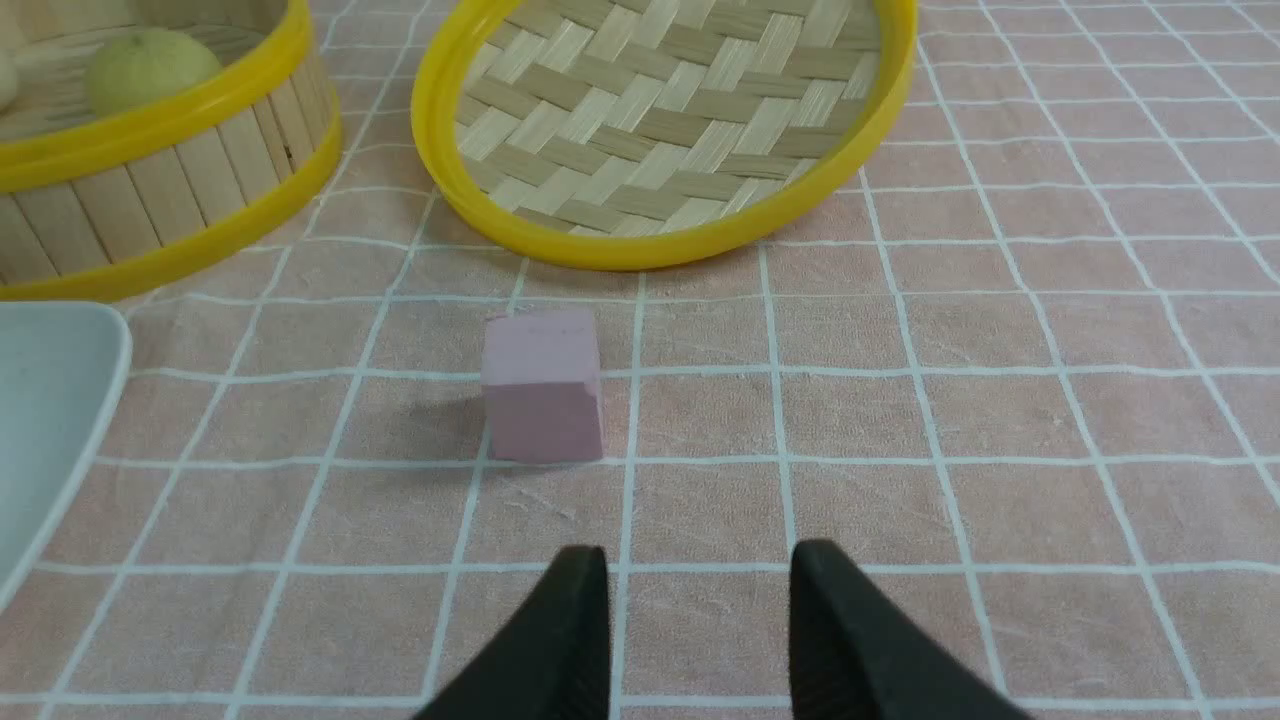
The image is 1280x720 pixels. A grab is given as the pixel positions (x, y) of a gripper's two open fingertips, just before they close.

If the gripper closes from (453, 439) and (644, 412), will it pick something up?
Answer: Yes

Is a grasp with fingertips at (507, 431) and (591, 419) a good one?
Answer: No

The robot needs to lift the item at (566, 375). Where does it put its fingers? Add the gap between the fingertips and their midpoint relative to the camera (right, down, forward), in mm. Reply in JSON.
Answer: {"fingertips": [[462, 412], [637, 403]], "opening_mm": 56, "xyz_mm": [-34, 10, 288]}

